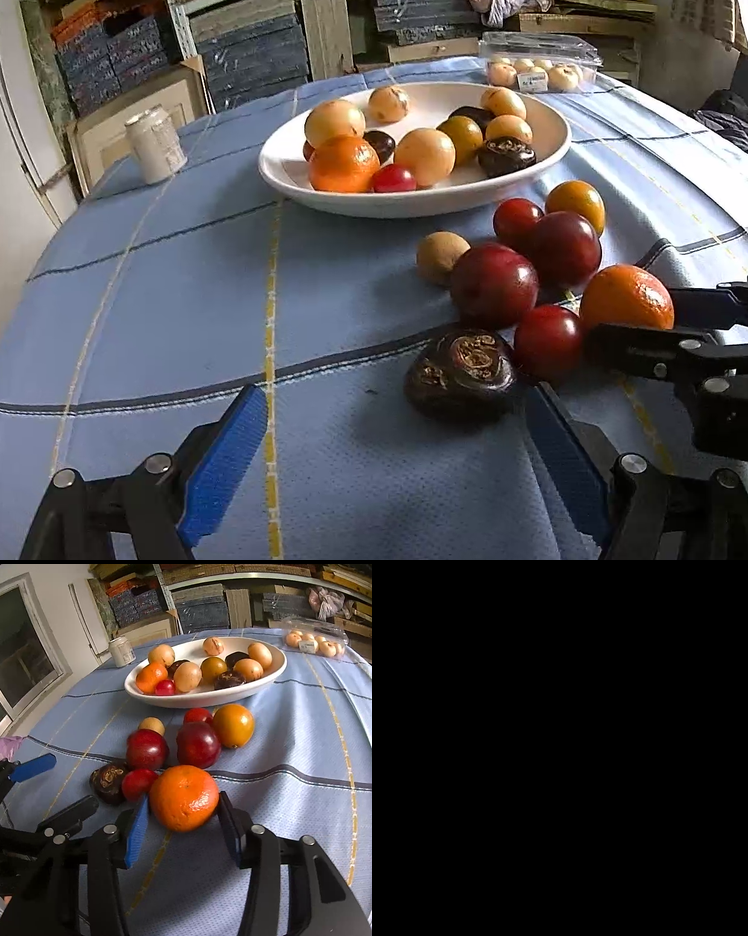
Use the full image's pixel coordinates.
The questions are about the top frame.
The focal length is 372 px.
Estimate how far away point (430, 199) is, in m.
0.196
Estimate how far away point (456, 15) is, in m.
1.085
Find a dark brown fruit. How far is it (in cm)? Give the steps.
Pixel: (461, 377)
Edges: (409, 367), (515, 381)
Size in pixels = √((515 - 409)² + (381 - 367)²) = 107 px
Actual size ≈ 4.1 cm
Depth = focal length · actual size / size in pixels = 372 · 4.1 / 107 = 14.3 cm
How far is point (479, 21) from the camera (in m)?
1.089
